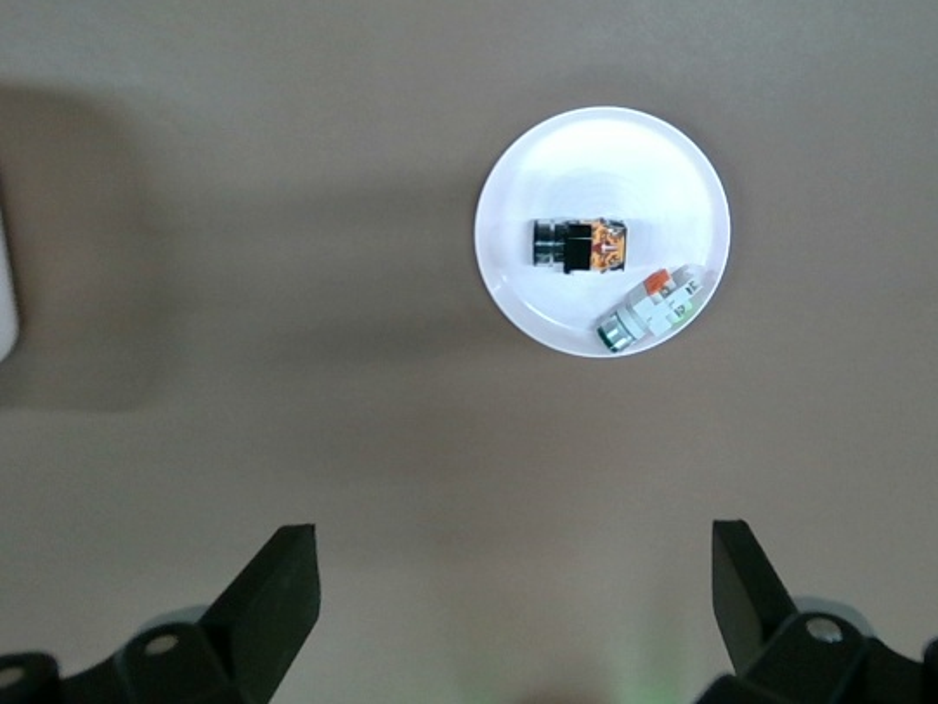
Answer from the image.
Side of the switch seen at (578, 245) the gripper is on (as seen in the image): left
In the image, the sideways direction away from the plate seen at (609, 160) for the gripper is left.
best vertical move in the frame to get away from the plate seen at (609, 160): down
